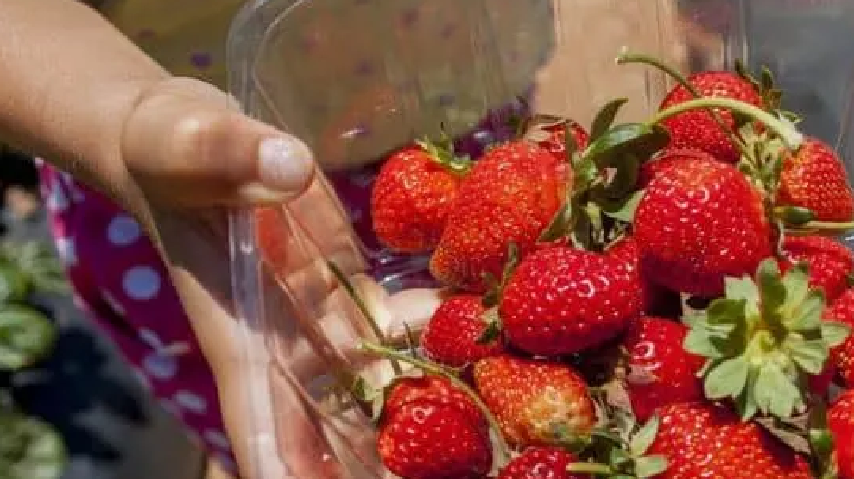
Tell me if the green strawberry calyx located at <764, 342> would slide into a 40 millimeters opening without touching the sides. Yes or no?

yes

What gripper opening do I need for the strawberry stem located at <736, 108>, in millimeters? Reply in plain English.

I'd put it at 3 millimeters.

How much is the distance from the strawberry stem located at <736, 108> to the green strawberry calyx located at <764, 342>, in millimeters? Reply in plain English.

roughly 53 millimeters

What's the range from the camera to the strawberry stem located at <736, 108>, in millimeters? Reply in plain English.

It's about 411 millimeters away.

